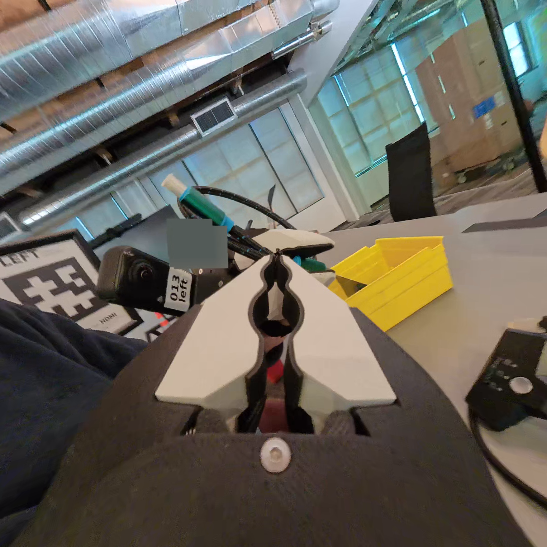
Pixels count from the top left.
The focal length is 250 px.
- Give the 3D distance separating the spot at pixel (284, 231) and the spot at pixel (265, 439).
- about 15.1 centimeters
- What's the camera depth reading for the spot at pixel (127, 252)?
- about 19.1 centimeters
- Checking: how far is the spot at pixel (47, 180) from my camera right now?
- about 395.6 centimeters
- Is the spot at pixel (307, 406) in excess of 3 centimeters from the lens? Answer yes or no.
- yes
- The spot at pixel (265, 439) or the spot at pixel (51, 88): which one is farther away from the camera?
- the spot at pixel (51, 88)
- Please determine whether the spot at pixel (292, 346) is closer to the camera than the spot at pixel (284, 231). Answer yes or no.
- yes
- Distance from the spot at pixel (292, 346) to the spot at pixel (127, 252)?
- about 16.7 centimeters
